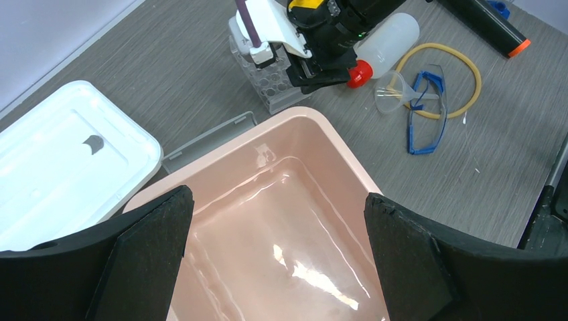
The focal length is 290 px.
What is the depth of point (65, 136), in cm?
39.5
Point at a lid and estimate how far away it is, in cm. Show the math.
Position in the image: (358, 83)
Edge pixels: (349, 86), (368, 63)
Span in the image = sqrt((368 - 349)**2 + (86 - 63)**2) = 30 px
True span ~ 4.2 cm
Distance from the camera = focal length * true span / span in the image = 290 * 4.2 / 30 = 40.6 cm
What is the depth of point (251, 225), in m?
0.389
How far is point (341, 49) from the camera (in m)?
0.310
